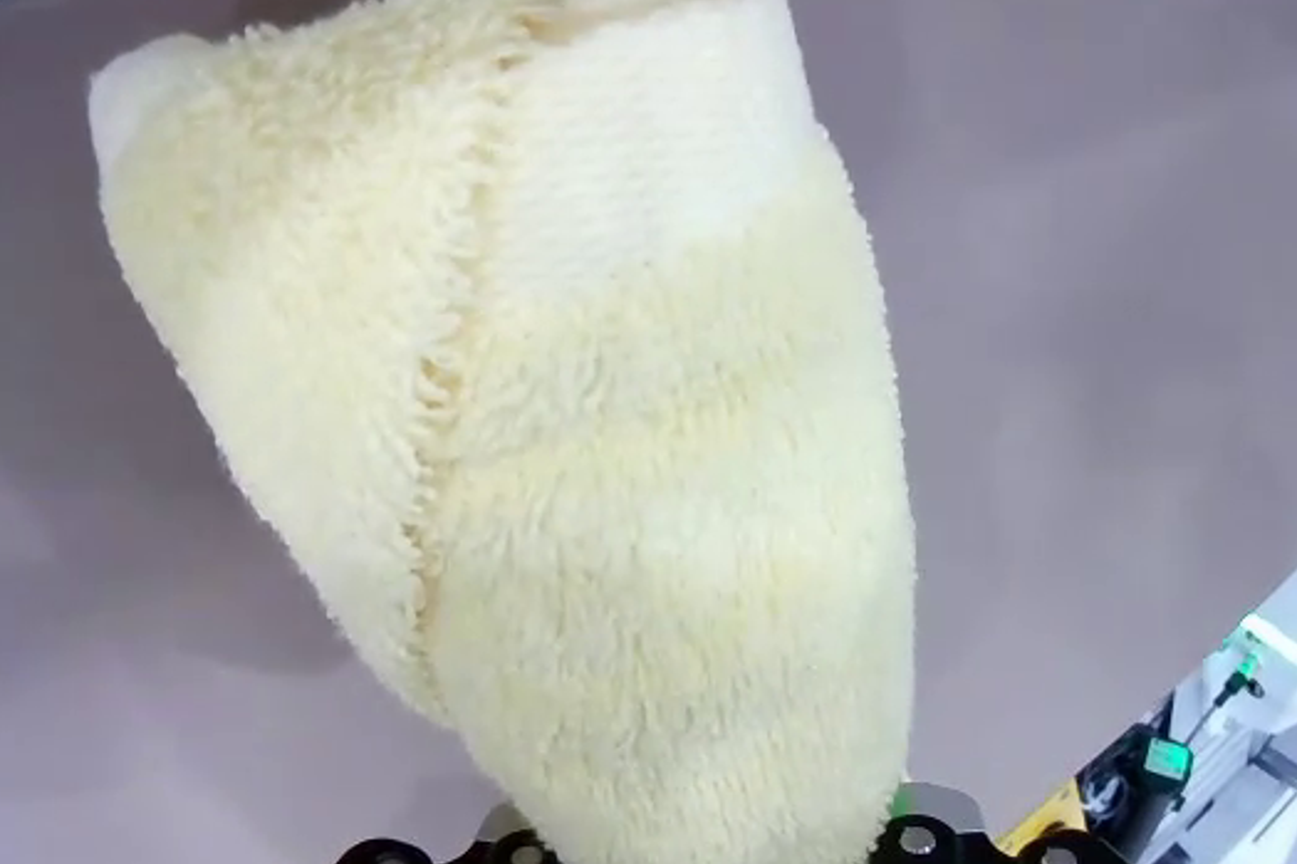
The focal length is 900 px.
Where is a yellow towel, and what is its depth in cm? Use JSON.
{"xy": [493, 251], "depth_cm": 8.9}
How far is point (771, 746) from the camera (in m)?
0.104
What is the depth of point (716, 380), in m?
0.101
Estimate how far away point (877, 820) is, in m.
0.111
